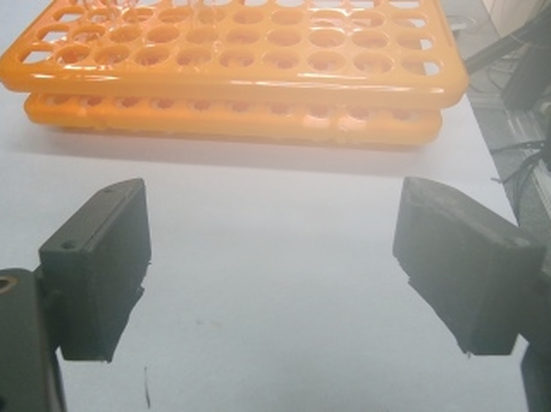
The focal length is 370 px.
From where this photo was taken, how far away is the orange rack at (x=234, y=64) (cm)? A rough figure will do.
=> 19
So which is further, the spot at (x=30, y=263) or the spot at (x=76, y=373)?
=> spot at (x=30, y=263)
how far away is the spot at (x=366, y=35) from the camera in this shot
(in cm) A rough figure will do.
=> 20
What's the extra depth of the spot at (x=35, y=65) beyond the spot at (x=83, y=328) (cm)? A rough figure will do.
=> 12
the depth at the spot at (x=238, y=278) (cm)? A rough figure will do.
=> 17
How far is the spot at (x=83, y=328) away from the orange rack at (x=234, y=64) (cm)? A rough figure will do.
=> 16
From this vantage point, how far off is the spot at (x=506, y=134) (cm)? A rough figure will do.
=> 131
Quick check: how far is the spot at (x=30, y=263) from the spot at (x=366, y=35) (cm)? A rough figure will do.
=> 21
